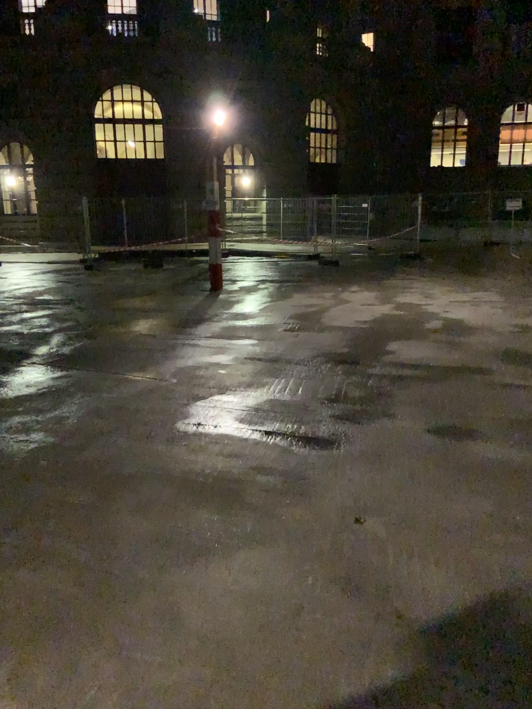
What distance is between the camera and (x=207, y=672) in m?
1.76

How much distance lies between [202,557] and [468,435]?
2.03 meters

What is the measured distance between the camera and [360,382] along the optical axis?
16.0ft

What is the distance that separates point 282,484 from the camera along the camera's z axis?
300 cm

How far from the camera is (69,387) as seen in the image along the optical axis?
15.3 feet

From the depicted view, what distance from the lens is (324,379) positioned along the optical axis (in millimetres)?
4945

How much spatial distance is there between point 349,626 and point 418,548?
58 cm

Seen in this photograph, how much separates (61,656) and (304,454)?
72.2 inches

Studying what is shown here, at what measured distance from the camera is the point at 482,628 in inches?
75.5

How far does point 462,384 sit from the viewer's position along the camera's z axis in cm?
473

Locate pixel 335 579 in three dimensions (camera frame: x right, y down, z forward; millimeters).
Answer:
(262, 864, 2195)

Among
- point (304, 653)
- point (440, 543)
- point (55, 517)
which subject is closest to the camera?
point (304, 653)

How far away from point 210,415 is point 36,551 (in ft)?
5.92

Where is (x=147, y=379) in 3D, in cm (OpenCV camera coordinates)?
(-98, 27, 492)

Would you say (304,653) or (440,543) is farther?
(440,543)

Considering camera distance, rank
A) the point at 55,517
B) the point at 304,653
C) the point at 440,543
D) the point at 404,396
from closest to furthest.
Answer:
the point at 304,653 → the point at 440,543 → the point at 55,517 → the point at 404,396

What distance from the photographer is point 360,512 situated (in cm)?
270

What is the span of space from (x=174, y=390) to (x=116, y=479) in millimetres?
1632

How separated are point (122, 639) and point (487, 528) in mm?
1567

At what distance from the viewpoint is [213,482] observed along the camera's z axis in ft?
9.92

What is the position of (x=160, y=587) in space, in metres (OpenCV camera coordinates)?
(-0.38, 0.88, 2.15)
